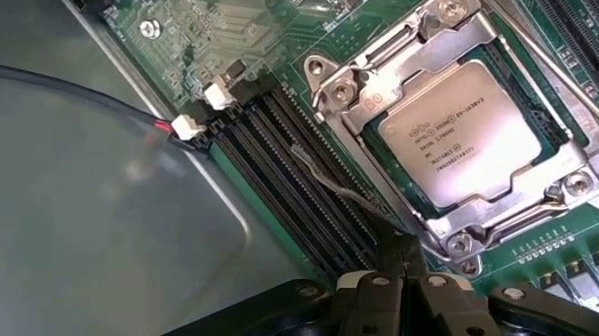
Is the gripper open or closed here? It looks closed.
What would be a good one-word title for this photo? Motherboard
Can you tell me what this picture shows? A black gripper reaches over a green computer motherboard with a processor in a metal socket, black memory slots and a cable, beside a plain grey surface.
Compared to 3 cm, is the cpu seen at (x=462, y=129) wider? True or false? true
